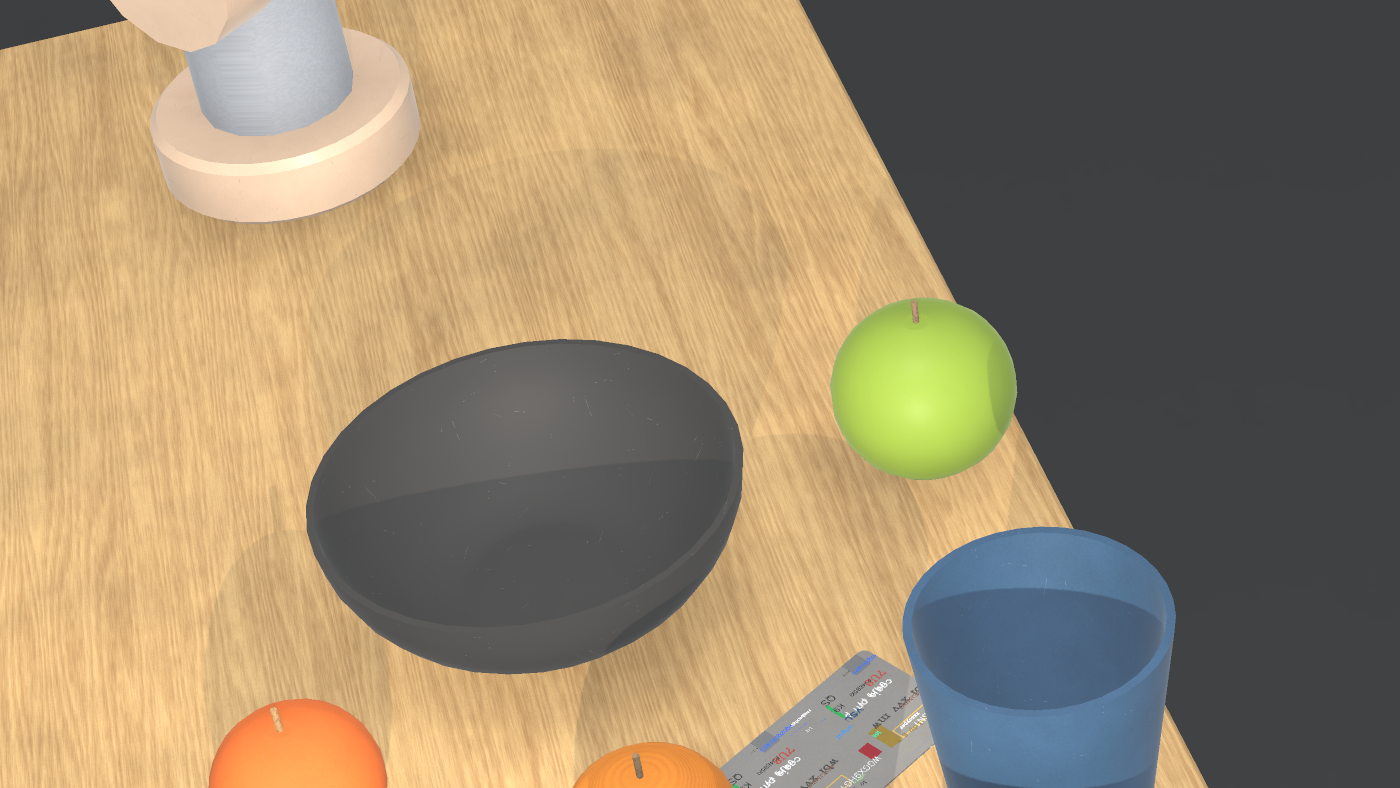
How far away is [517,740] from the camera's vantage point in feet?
3.490

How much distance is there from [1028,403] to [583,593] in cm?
149.3

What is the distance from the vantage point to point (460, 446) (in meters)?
1.160

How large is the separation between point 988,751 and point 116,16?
102.85 inches

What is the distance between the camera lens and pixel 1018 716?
0.886 m

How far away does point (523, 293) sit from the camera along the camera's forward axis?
4.207 ft

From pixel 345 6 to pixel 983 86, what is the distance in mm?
1556

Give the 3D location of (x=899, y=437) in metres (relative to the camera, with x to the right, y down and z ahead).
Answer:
(0.078, 0.017, 1.108)

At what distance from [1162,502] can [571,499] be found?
136.2cm

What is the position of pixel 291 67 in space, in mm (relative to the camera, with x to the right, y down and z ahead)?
(-192, -154, 1329)

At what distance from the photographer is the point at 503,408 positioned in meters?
1.164

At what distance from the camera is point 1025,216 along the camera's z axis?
278.8cm

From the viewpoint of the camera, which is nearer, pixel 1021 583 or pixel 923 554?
pixel 1021 583

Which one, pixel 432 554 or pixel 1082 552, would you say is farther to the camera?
pixel 432 554

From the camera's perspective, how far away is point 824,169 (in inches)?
52.22

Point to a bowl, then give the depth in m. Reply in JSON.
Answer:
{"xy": [528, 504], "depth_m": 1.159}

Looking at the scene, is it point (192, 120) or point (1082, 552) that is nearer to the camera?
point (1082, 552)

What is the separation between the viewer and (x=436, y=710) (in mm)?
1082
